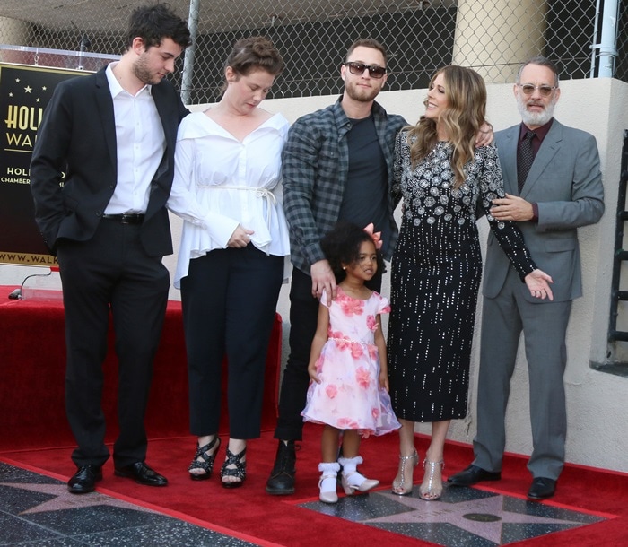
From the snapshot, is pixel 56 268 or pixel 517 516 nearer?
pixel 517 516

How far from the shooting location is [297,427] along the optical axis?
11.5 feet

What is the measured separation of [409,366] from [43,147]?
5.05 feet

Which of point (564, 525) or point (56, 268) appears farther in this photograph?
point (56, 268)

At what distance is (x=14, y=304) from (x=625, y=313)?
2678mm

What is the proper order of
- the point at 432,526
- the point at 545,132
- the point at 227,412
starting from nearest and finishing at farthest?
the point at 432,526 < the point at 545,132 < the point at 227,412

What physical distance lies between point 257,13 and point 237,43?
5.60m

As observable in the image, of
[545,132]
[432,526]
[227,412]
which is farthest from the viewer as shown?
[227,412]

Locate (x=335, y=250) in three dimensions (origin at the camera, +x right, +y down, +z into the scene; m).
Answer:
(0.08, -0.08, 3.29)

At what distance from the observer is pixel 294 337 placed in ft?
11.5

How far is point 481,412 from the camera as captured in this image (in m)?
3.79

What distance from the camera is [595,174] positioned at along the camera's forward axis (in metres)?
3.61

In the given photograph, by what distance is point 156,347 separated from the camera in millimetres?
3494

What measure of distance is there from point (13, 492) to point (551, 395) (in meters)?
2.04

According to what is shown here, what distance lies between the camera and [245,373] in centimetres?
352

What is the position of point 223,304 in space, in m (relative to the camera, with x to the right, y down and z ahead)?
(-0.34, 0.12, 3.50)

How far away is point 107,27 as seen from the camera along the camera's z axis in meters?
8.70

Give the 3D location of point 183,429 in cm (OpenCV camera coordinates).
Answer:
(-63, 75, 441)

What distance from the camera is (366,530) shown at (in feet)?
9.61

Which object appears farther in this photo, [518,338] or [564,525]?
[518,338]

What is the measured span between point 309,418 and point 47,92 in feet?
7.58

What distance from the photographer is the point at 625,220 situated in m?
4.00

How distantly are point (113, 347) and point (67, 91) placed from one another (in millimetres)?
1328
